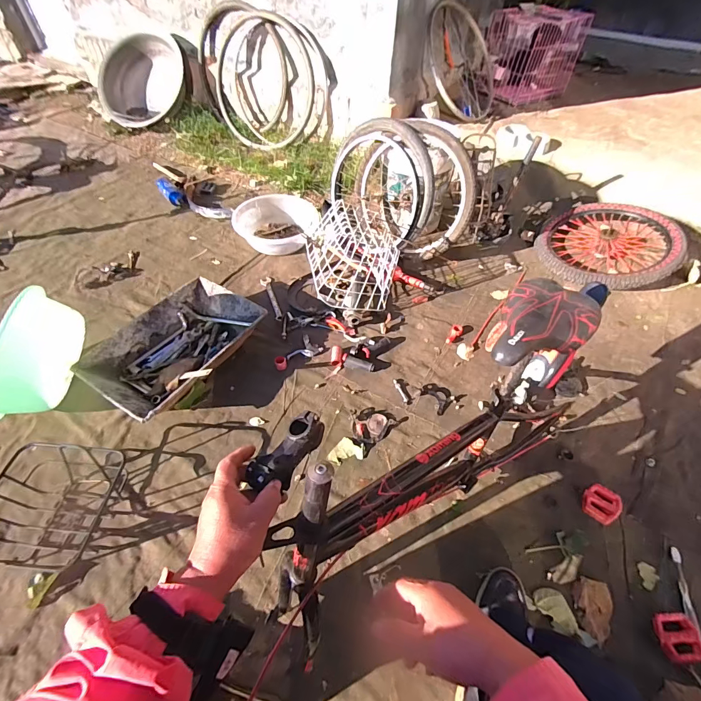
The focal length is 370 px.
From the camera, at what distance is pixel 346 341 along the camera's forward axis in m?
1.201

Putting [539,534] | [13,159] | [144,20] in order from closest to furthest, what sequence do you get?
[539,534]
[13,159]
[144,20]

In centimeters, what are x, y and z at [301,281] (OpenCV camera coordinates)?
(-18.2, -25.9, 137.8)

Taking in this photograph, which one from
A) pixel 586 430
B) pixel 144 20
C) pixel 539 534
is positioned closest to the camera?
pixel 539 534

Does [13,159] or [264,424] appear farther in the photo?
[13,159]

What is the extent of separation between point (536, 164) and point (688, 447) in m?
1.410

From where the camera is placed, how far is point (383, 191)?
143.0 cm

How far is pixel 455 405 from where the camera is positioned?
1068mm

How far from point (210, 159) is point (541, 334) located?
1850mm

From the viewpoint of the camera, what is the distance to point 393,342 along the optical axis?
1209mm

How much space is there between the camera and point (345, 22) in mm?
1573

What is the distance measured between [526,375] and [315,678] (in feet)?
2.384

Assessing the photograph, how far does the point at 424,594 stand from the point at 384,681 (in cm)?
48.1

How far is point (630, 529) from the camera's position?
85.7cm

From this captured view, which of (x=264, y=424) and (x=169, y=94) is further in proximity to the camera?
(x=169, y=94)

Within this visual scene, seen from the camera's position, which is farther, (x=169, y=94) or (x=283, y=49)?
(x=169, y=94)

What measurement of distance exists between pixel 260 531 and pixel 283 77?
2.116 meters

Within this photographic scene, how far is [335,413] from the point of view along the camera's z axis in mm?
1052

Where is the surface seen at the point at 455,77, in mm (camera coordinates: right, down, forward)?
(590, -1530, 2058)

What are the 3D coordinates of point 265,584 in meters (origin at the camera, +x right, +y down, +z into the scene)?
(-0.184, 0.502, 0.790)

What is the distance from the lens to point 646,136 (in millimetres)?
1916

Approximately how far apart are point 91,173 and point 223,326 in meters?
1.150

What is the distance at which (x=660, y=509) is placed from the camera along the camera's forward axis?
89.3 cm
